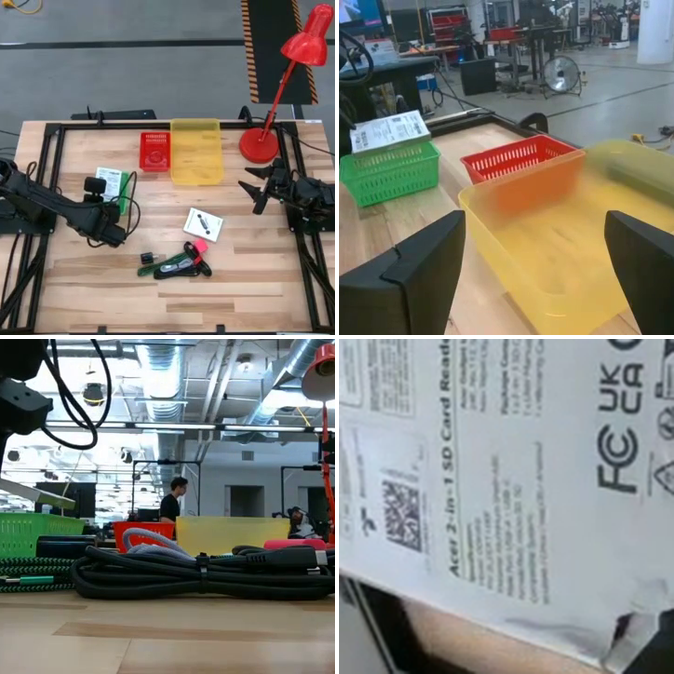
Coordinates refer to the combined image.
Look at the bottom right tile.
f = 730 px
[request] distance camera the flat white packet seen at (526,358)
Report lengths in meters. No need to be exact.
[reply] Roughly 0.12 meters
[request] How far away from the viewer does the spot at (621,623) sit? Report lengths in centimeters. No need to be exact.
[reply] Roughly 12 centimeters
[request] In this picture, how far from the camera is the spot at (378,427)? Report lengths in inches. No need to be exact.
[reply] Roughly 6 inches
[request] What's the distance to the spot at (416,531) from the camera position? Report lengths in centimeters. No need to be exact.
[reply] Roughly 15 centimeters
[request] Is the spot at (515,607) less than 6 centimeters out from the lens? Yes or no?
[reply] No
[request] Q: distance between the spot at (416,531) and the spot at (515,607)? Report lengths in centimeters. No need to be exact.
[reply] Roughly 3 centimeters
